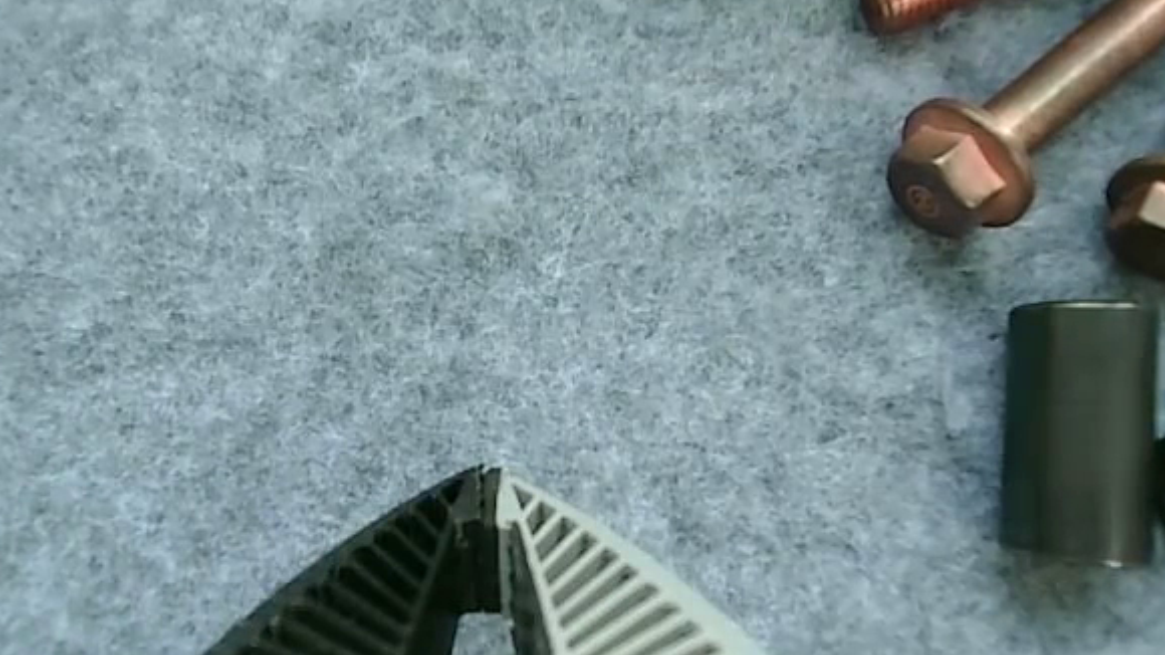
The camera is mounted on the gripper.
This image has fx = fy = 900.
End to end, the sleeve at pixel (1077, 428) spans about 3.3cm.
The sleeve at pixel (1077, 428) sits 11.7cm from the camera.
